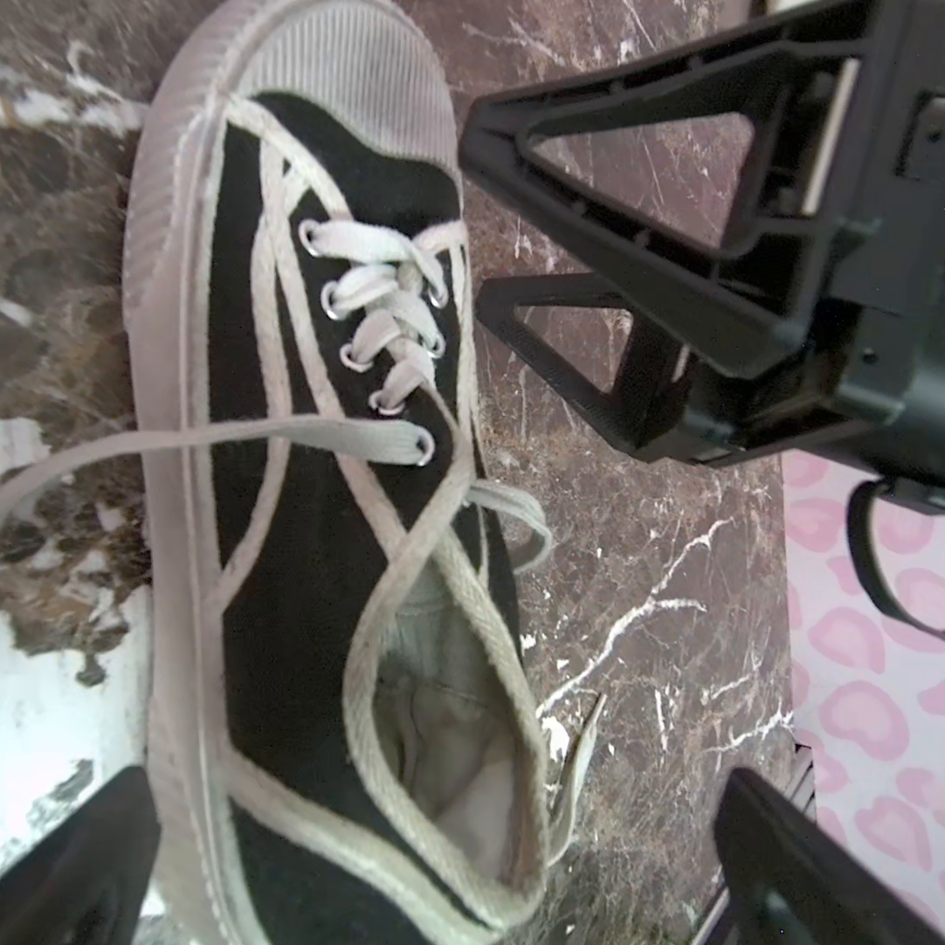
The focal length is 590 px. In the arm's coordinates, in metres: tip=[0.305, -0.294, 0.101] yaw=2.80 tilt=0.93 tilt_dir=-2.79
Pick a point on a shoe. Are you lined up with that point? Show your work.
Shoe: at (362, 835)
Where the gripper would land if it went straight down: (313, 752)
Offset right in the image ≈ 0.006 m
Offset up in the image ≈ -0.015 m
Image right, in the arm's axes = (cos(yaw), sin(yaw)) = (cos(2.80), sin(2.80)) = (-0.942, 0.335)
Image up, in the arm's axes = (-sin(yaw), cos(yaw)) = (-0.335, -0.942)
Move = offset right × image right + offset up × image up = 0.006 × (-0.942, 0.335) + (-0.015) × (-0.335, -0.942) = (-0.001, 0.016) m
New position = tip + move = (0.305, -0.294) + (-0.001, 0.016) = (0.304, -0.278) m
Length of the move = √((-0.001)² + 0.016²) = 0.016 m
Lined up (within 0.02 m)? 0.016 < 0.02, so yes
